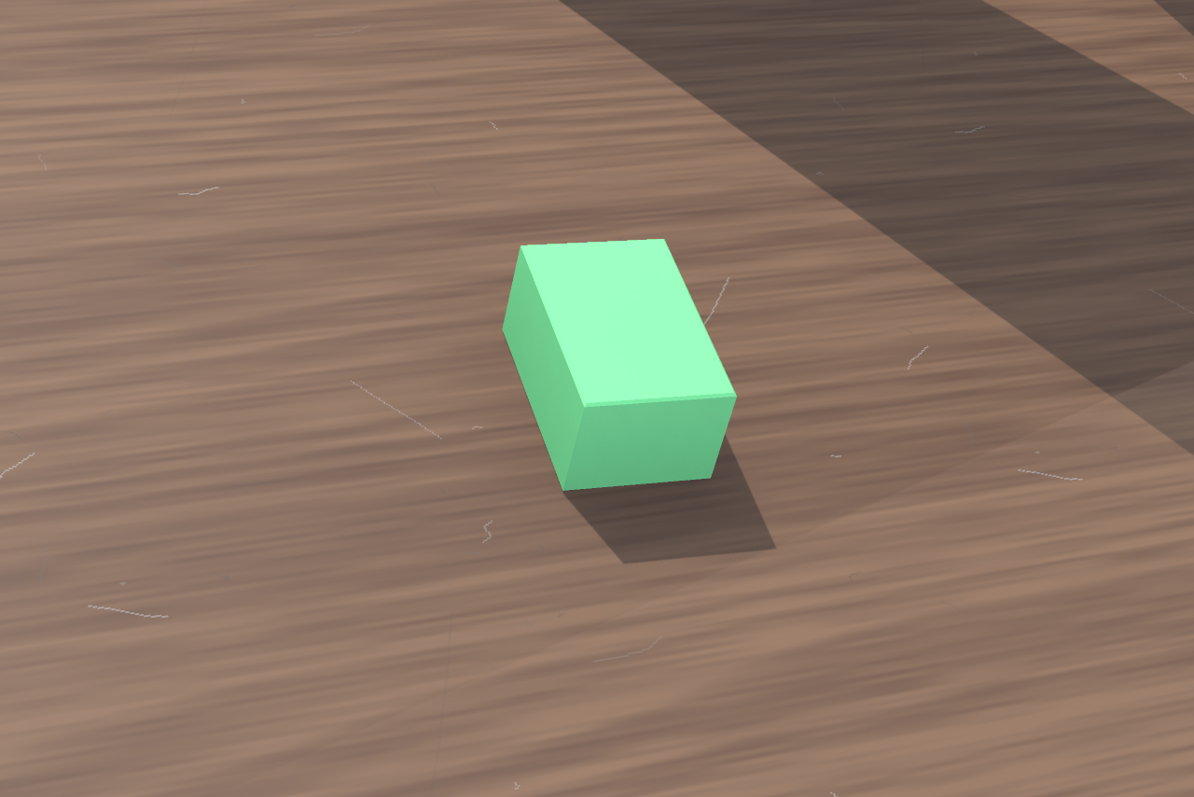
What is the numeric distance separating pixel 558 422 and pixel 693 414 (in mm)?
26

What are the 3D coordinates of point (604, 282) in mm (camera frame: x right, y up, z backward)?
(2, 23, -440)

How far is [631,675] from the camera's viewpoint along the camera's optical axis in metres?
0.40

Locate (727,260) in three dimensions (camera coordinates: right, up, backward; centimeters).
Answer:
(2.8, 3.0, -49.0)

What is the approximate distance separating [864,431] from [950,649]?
0.06 m

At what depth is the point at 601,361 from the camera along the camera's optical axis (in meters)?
0.42

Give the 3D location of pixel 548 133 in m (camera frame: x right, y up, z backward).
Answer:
(-0.011, 0.059, -0.510)

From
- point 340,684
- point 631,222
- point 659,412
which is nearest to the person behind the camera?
point 340,684

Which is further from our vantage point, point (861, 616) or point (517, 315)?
point (517, 315)

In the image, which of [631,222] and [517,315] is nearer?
[517,315]

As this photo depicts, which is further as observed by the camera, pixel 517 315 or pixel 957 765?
pixel 517 315

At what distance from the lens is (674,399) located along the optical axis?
0.42 metres

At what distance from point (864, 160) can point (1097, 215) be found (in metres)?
0.06

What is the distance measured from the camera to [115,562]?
397 mm

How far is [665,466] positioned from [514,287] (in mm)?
48

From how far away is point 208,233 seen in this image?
0.46 metres

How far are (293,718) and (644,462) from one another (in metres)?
0.09

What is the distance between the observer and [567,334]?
0.43 metres

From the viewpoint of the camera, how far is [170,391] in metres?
0.43

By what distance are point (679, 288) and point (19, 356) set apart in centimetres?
12.7

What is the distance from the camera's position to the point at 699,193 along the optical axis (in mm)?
505

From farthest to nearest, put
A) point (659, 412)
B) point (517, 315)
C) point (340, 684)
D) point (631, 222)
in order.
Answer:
1. point (631, 222)
2. point (517, 315)
3. point (659, 412)
4. point (340, 684)

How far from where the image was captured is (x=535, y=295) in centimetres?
43.7
